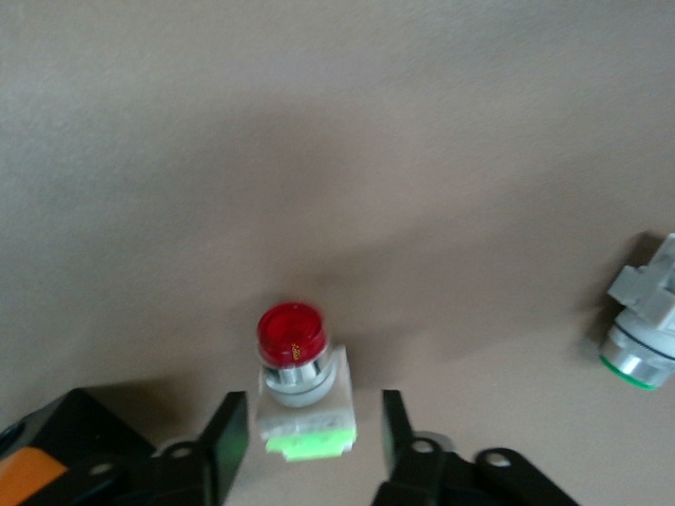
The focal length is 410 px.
What's the camera depth reading for the spot at pixel (497, 225)? Report lengths in meters. -> About 0.164 m.
I need to know if the spot at pixel (480, 159) is closer than 0.4 m to the camera. True or false? -> True.
How far away does the spot at pixel (107, 424) sit from the point where this was shot? Report lengths in meters. -> About 0.185 m.
I need to know: is the spot at pixel (537, 187) nearer the camera than the spot at pixel (428, 352) is? True or false? -> True.
how far away is the spot at pixel (152, 195) from the camera in this shot
Report lengths in meters. -> About 0.149 m.
What's the camera's distance to the spot at pixel (322, 25)? Report lengths in meters. -> About 0.130 m.
If I drew a straight line from the spot at pixel (107, 424) to the spot at pixel (497, 225), how long would it be? Report lengths in meters. -> About 0.193 m.
